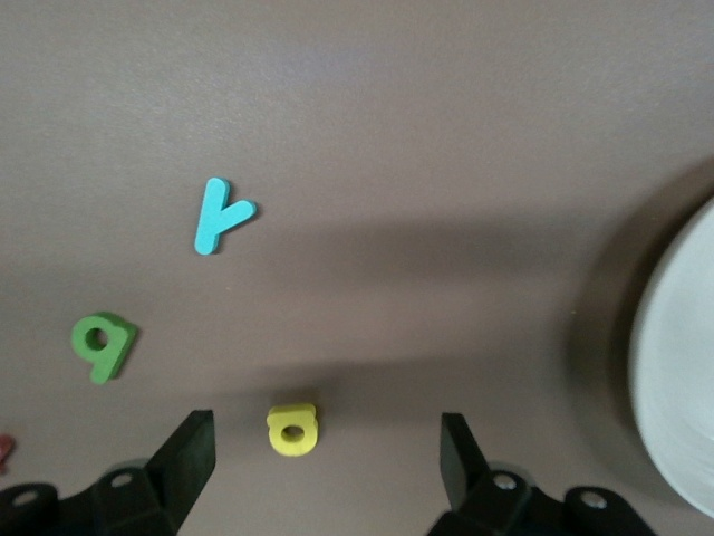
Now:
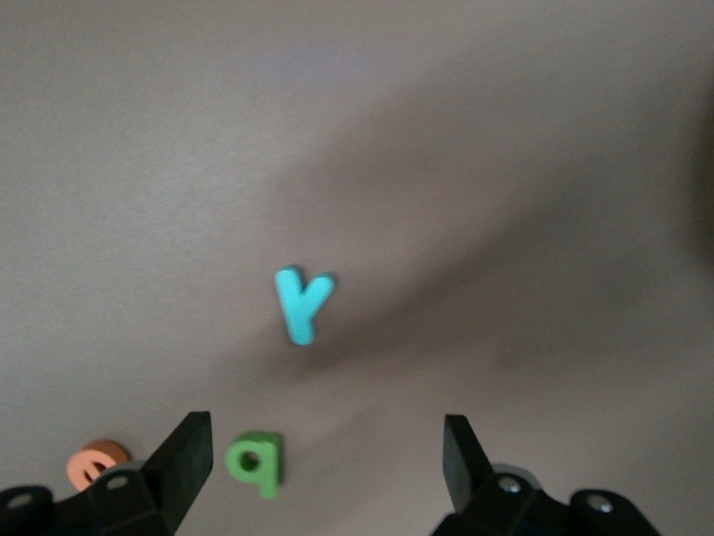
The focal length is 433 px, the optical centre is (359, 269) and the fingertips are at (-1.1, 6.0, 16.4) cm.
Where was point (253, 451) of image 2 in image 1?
[105, 331]
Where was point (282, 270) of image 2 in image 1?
[217, 179]
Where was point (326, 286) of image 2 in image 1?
[248, 212]
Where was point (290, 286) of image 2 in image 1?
[217, 197]
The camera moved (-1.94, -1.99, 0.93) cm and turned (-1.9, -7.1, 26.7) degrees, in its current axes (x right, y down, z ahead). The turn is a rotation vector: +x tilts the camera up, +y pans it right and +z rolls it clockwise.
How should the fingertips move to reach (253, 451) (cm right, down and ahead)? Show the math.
In image 1: (105, 331)
Lens distortion: small
Without the rotation = (105, 331) rotated by (1.9, 7.1, -26.7) degrees = (219, 403)
Shift in y = 403 - 451 = -48 px
Pixels from centre = 403 - 269 = 134 px
Depth = (focal length * move down - pixels from centre * move ahead) / shift = (433 * (-1.99) - 134 * 0.93) / (-48) = (-861.67 - 124.62) / (-48) = -986.29 / (-48) = 20.5 cm
Right of the camera = (x - centre x) * depth / focal length = (253 - 359) * 20.5 / 433 = -5.0 cm
Down from the camera = (y - centre y) * depth / focal length = (451 - 269) * 20.5 / 433 = 8.6 cm
Offset = (right, down, depth) - fingertips = (-5.0, 8.6, 20.5) - (-1.1, 6.0, 16.4) = (-3.9, 2.6, 4.1) cm
If I closed now, would that point be between the fingertips? no
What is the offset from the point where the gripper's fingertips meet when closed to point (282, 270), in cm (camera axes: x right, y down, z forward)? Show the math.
In image 1: (217, 179)
Lens distortion: small
Without the rotation = (217, 179) rotated by (1.9, 7.1, -26.7) degrees = (245, 227)
Shift in y = 227 - 270 = -43 px
Pixels from centre = 227 - 269 = -42 px
Depth = (focal length * move down - pixels from centre * move ahead) / shift = (433 * (-1.99) - (-42) * 0.93) / (-43) = (-861.67 - (-39.06)) / (-43) = -822.61 / (-43) = 19.1 cm
Right of the camera = (x - centre x) * depth / focal length = (282 - 359) * 19.1 / 433 = -3.4 cm
Down from the camera = (y - centre y) * depth / focal length = (270 - 269) * 19.1 / 433 = 0.0 cm
Offset = (right, down, depth) - fingertips = (-3.4, 0.0, 19.1) - (-1.1, 6.0, 16.4) = (-2.3, -6.0, 2.7) cm
If I closed now, would that point be between the fingertips? no
